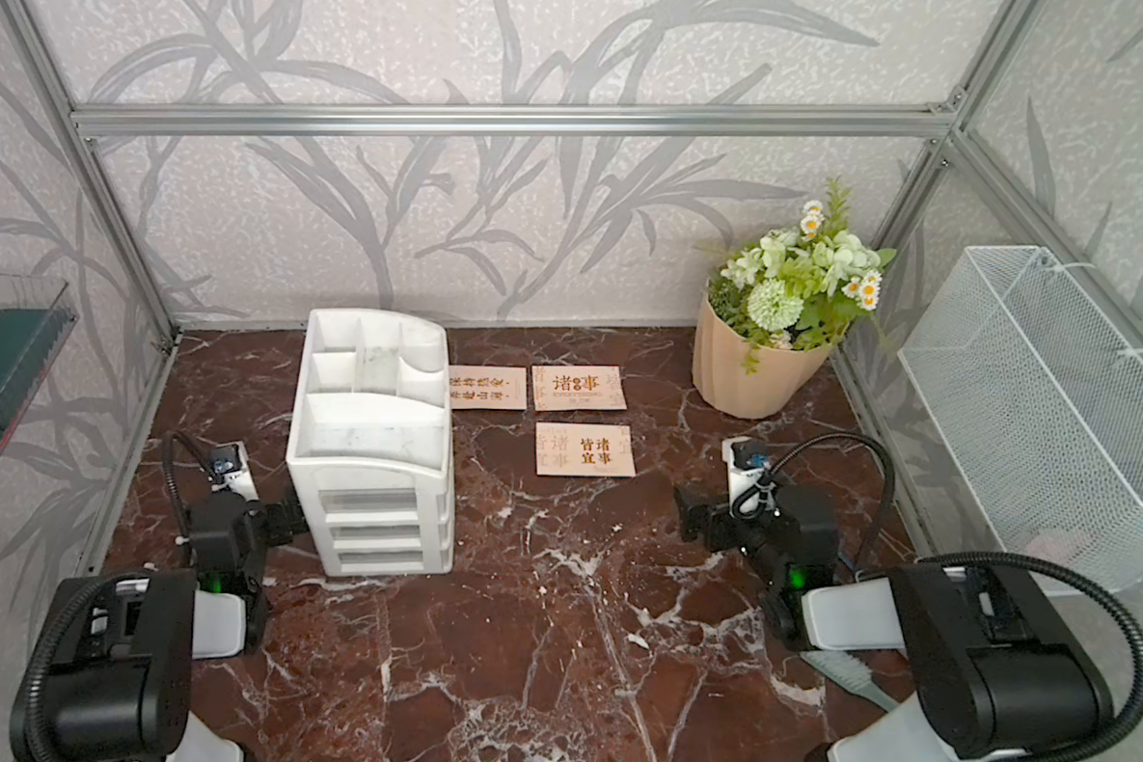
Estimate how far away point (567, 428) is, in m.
1.09
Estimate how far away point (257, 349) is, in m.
1.20
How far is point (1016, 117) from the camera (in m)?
0.88
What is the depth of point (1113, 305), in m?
0.74
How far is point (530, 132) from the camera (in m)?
1.01
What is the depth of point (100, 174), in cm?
101.2
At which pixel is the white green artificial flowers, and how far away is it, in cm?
(802, 286), 84.2 cm
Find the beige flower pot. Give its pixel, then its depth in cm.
(723, 382), 103.9 cm
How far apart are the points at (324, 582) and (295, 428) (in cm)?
27.0
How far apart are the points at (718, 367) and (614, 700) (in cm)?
48.9
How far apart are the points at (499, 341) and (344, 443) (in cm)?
45.5
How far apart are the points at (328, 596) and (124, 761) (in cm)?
47.0
